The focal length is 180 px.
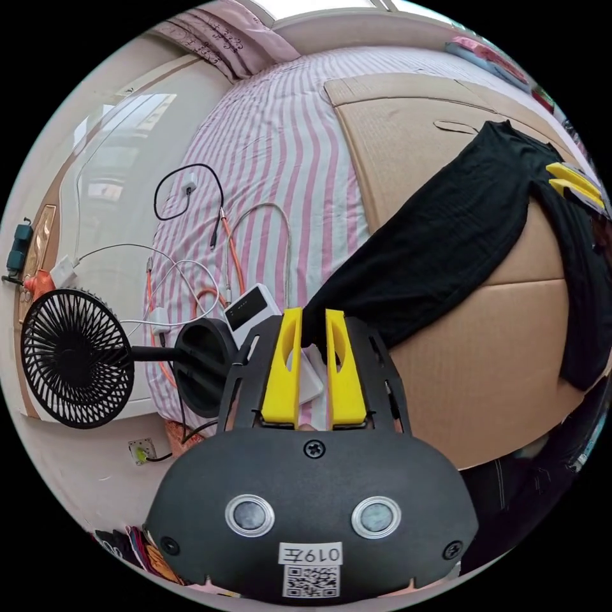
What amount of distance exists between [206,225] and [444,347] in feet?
1.944

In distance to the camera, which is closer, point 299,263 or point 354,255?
point 354,255

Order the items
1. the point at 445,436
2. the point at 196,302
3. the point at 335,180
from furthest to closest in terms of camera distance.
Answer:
the point at 196,302 > the point at 335,180 > the point at 445,436

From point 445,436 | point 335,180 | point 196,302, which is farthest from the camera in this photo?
point 196,302

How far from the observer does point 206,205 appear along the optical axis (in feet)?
1.409

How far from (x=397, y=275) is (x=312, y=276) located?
14.3 cm

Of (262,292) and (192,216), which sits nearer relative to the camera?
(262,292)

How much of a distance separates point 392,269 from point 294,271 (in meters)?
0.170

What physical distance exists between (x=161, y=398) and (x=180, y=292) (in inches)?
14.18

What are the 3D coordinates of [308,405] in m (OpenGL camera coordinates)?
(0.000, -0.167, -0.287)

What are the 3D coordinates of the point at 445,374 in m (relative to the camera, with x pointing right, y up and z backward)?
(0.197, -0.093, -0.202)

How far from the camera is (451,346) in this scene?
205mm

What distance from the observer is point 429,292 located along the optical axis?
0.224m

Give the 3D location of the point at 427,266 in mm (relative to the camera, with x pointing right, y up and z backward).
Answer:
(183, 66, -237)

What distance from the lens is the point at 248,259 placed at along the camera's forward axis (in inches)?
14.27

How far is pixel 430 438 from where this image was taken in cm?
19.4

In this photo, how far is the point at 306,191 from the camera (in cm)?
33.3

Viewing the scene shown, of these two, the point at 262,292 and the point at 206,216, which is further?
the point at 206,216

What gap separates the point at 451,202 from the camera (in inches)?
8.76

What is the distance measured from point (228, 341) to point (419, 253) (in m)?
0.363

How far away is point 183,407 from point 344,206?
63.6 centimetres

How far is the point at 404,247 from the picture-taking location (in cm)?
24.8

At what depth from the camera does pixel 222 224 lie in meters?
0.402
